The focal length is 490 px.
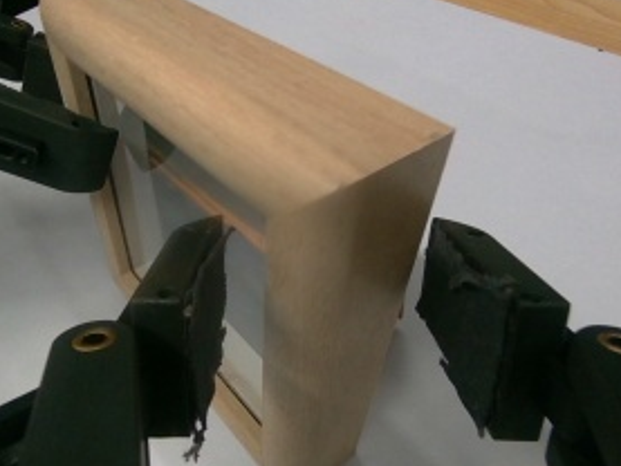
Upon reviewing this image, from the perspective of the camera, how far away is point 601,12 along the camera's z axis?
0.342 m

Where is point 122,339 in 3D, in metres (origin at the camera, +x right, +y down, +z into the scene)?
(-0.025, 0.014, 0.063)

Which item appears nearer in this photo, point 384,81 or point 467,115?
point 467,115

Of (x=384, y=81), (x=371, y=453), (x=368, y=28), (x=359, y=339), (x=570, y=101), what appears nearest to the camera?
(x=359, y=339)

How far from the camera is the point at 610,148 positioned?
9.24 inches

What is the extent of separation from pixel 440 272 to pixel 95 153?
0.101m

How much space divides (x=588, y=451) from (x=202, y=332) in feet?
0.184

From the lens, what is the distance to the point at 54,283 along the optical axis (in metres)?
0.220

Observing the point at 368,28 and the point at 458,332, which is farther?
the point at 368,28

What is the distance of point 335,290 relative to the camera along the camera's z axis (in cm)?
7.5

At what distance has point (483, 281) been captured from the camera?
7.9 cm

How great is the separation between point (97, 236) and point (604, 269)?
8.79 inches

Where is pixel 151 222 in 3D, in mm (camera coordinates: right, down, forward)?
(-50, -3, 151)

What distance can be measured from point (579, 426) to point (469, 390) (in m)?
0.018

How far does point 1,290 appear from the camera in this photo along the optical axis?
0.221m

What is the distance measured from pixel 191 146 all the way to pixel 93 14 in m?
0.057

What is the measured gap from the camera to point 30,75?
164 millimetres

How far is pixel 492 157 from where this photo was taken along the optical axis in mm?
240

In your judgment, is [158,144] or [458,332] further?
[158,144]

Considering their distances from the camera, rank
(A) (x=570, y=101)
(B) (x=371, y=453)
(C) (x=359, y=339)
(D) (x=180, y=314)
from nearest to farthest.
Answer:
(D) (x=180, y=314)
(C) (x=359, y=339)
(B) (x=371, y=453)
(A) (x=570, y=101)

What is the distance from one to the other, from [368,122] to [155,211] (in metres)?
0.085

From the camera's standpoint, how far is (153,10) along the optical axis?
11.9 centimetres

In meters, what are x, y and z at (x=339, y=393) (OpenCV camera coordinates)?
(0.006, 0.033, 0.100)
